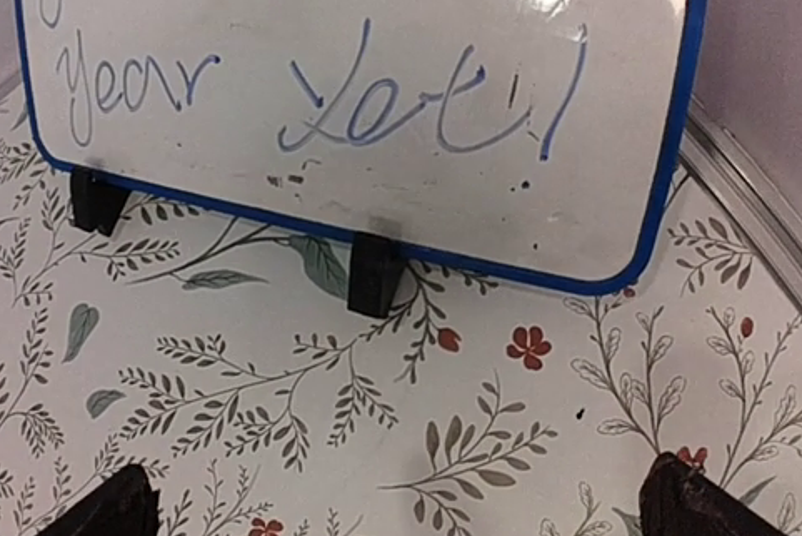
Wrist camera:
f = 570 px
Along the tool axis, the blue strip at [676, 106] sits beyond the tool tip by 3.5 in.
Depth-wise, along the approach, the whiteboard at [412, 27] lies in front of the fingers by 4.7 in.
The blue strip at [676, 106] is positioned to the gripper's right.
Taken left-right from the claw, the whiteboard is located 0.2 in to the right.
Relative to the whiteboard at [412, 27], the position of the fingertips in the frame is lower.
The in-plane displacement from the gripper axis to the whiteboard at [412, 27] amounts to 0.2 in to the right and 2.5 in up.
